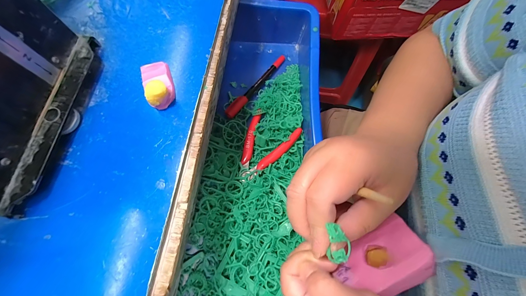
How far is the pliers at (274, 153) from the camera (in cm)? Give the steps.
Edges: (261, 114), (241, 176)
True size across the view ≈ 9.3 cm
Apparent size = √((261 - 241)² + (176 - 114)²) = 65 px
Focal length ≈ 230 px
Distance from the camera = focal length · true size / apparent size = 230 · 9.3 / 65 = 32.9 cm
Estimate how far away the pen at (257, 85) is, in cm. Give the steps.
Edges: (226, 116), (285, 57)
True size across the view ≈ 13.0 cm
Apparent size = √((285 - 226)² + (116 - 57)²) = 83 px
Distance from the camera = focal length · true size / apparent size = 230 · 13.0 / 83 = 36.0 cm
